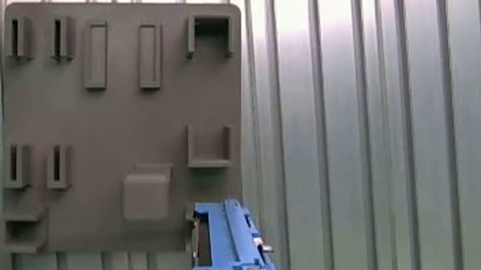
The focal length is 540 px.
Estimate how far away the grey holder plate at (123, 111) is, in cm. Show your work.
True size ≈ 21.4 cm
Edges: (121, 4), (121, 250)
Size in pixels = 250 - 4 = 246 px
Distance = focal length · true size / size in pixels = 540 · 21.4 / 246 = 47.0 cm
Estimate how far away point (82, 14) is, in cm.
46.6
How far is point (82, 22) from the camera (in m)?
0.465
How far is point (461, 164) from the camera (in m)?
0.492
